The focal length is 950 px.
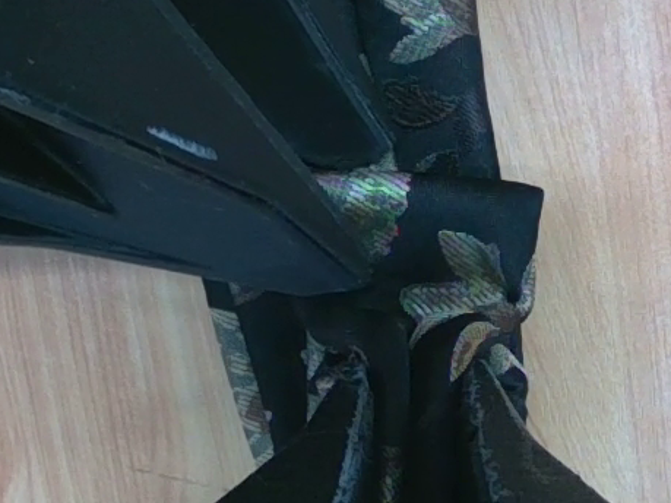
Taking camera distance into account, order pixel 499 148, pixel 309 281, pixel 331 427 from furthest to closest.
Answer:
1. pixel 499 148
2. pixel 309 281
3. pixel 331 427

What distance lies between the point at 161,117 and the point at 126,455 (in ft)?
0.32

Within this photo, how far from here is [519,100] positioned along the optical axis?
0.16 m

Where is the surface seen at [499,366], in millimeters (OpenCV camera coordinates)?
(27, 19, 155)

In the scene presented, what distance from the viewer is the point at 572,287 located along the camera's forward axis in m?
0.16

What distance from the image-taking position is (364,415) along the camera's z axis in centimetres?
12.1

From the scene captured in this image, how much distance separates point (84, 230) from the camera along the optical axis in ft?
0.42

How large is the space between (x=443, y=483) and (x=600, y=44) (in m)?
0.07

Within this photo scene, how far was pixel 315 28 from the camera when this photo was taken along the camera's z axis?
13.3cm

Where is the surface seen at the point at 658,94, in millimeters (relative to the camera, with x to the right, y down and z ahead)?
(53, -26, 151)

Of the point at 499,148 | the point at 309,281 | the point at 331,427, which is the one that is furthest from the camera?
the point at 499,148

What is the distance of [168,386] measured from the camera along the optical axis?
0.18m

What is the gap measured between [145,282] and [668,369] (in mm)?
93

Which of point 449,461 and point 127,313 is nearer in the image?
point 449,461

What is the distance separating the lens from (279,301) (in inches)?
6.29

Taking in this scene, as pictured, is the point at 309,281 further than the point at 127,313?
No

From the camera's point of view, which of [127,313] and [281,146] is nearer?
[281,146]

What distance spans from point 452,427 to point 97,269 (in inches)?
3.01

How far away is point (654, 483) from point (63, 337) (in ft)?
0.36

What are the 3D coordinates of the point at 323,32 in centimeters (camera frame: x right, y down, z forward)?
(-0.1, -3.1, 13.4)

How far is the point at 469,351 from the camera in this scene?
0.486ft

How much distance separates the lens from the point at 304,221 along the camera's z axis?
124 millimetres

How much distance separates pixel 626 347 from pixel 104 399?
0.10 metres
